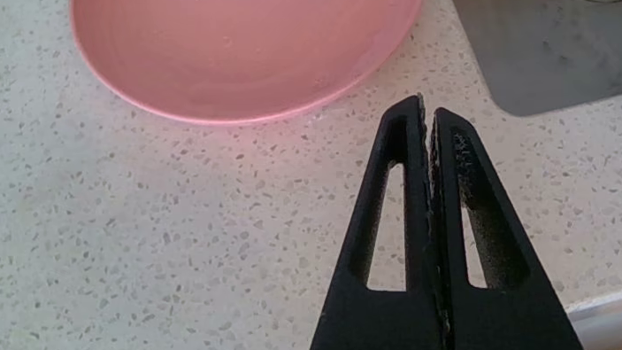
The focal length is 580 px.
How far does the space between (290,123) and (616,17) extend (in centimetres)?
42.9

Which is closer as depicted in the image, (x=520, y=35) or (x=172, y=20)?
(x=172, y=20)

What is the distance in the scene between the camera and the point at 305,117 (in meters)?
0.316

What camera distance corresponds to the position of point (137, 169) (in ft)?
1.040

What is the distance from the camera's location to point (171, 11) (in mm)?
362

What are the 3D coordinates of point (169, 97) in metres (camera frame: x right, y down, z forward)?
(-0.076, -0.043, 0.321)

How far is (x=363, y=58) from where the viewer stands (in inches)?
12.45

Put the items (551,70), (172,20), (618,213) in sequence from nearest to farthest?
(618,213), (172,20), (551,70)

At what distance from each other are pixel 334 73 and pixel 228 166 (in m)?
0.077

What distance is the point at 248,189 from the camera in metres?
0.303

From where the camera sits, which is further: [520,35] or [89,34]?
[520,35]

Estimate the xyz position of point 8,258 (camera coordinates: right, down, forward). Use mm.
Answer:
(-149, 41, 303)

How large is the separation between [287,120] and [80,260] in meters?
0.126

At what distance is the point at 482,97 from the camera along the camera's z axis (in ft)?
1.003

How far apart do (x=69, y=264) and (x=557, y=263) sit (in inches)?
9.30

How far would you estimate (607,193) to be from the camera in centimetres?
27.2

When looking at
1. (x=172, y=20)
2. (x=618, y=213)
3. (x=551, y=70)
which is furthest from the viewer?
(x=551, y=70)

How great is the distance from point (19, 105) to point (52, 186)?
6.3 centimetres

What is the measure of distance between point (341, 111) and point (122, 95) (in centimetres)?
11.8

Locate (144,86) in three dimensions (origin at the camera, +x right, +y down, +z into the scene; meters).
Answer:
(-0.091, -0.049, 0.325)

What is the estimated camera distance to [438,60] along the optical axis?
12.64 inches

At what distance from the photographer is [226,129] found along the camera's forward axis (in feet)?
1.052

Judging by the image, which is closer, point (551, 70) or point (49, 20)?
point (49, 20)
